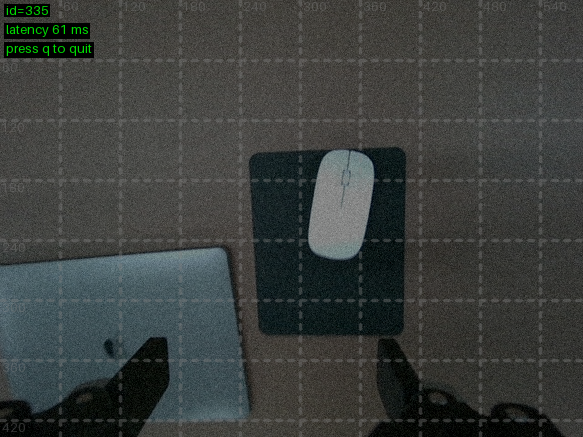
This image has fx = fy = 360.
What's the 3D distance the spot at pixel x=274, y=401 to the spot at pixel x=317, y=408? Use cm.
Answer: 5.2 cm
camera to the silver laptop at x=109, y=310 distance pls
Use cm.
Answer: That's 41.5 cm.
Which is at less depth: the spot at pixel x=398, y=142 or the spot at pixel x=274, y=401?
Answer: It looks like the spot at pixel x=398, y=142 is nearer.
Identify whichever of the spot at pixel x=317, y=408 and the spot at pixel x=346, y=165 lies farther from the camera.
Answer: The farther one is the spot at pixel x=317, y=408.
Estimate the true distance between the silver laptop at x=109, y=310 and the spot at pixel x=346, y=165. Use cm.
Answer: It comes to 31.6 cm.
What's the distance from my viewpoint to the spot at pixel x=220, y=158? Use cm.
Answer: I'd say 38.4 cm.
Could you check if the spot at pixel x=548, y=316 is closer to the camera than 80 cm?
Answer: Yep.
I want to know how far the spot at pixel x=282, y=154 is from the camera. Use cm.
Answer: Depth: 37.7 cm.
